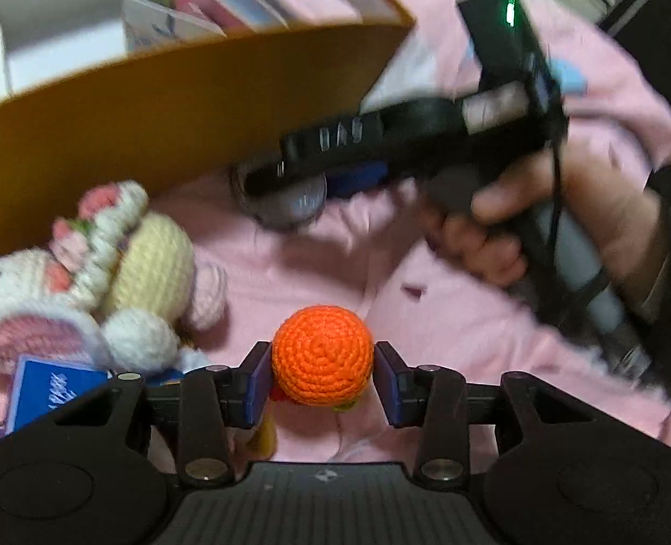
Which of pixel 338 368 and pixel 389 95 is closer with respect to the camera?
pixel 338 368

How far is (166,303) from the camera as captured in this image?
15.8 cm

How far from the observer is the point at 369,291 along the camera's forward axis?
10.57 inches

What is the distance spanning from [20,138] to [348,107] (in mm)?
222

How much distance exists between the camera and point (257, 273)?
0.246 m

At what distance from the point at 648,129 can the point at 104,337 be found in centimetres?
41.8

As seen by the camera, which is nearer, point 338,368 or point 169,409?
point 169,409

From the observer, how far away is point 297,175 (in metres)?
0.203

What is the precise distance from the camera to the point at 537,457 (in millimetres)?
60

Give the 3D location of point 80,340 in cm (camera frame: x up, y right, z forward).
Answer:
(-2.6, -9.3, 12.5)

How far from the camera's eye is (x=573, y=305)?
0.601 feet

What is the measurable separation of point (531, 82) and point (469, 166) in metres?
0.057

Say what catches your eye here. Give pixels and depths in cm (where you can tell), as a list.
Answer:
- mirror (289, 209)
- orange box (151, 112): 16.6 cm
- orange crochet ball (322, 356): 12.7 cm
- blue card (49, 384): 11.4 cm
- crochet bunny doll (92, 274): 13.3 cm

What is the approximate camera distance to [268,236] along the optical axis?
261 millimetres

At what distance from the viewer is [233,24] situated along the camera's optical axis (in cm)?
17.9

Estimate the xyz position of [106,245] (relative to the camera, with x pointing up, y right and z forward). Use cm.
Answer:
(1.0, -8.7, 13.6)

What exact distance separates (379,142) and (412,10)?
18.8cm

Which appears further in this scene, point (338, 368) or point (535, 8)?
point (535, 8)
